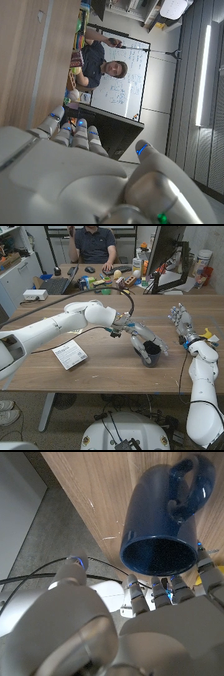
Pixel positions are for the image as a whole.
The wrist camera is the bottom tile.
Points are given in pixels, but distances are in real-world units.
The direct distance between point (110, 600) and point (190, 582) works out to 29.0 cm.
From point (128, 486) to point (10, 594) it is 28.2 cm.
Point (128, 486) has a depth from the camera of 19.5 cm.
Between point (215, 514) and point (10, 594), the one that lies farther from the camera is point (10, 594).
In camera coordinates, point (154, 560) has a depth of 17.7 cm.
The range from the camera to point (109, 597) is 30.7 cm.
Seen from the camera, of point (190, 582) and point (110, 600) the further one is point (190, 582).
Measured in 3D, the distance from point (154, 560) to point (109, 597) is 16.1 cm.
